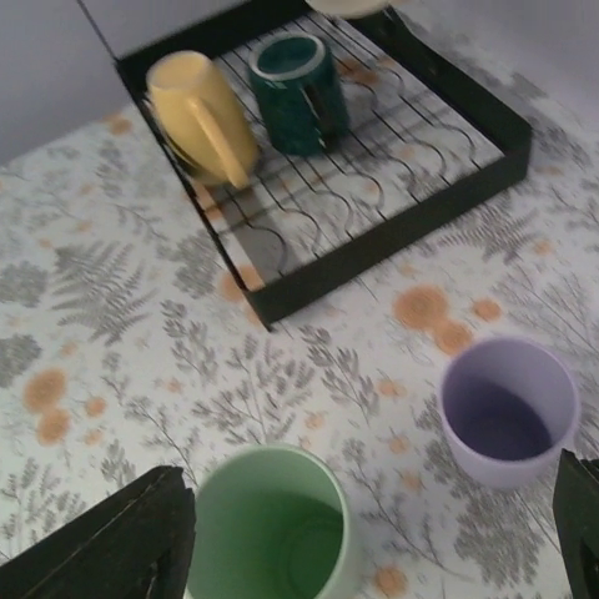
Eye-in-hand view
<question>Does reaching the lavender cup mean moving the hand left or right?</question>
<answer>right</answer>
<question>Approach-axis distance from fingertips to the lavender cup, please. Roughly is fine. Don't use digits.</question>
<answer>twenty-four centimetres</answer>
